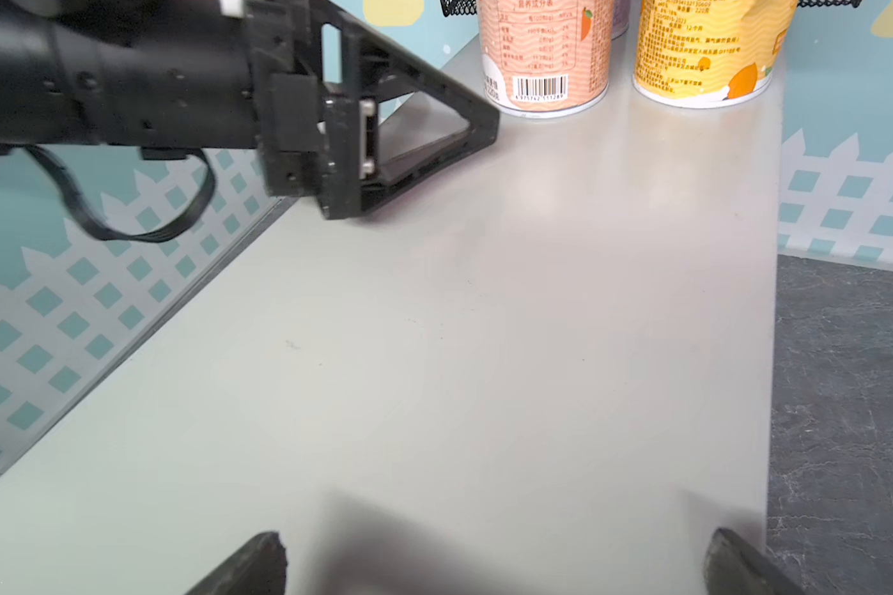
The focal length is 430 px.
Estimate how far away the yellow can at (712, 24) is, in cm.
20.5
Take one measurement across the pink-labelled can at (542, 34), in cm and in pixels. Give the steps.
Actual size ~ 6.8 cm
Opposite edges: (481, 34), (611, 34)
Size in the image = 611 - 481 = 130 px
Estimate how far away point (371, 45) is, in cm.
15.2
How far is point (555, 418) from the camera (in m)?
0.126
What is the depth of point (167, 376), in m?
0.151
